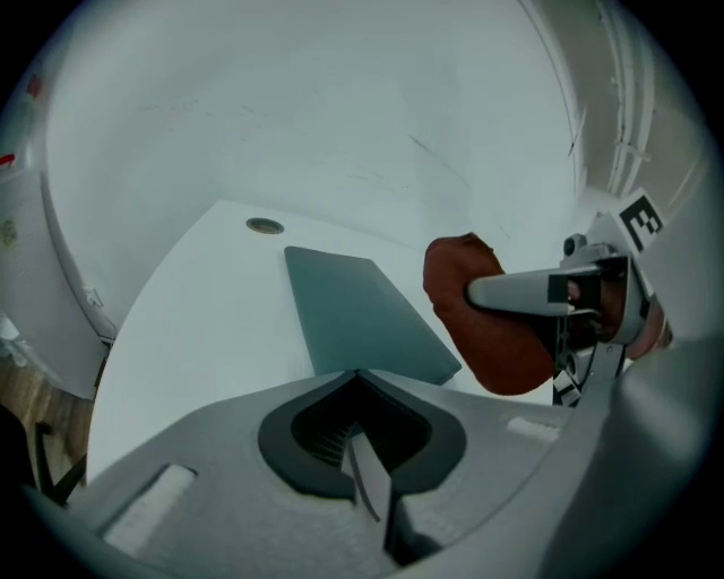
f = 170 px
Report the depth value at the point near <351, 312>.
6.7 in
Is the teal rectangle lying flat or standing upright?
It is lying flat.
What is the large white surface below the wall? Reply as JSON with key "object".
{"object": "table"}
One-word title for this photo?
Teamwork
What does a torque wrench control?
How tightly a fastener is turned
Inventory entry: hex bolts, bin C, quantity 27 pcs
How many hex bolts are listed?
27 pcs
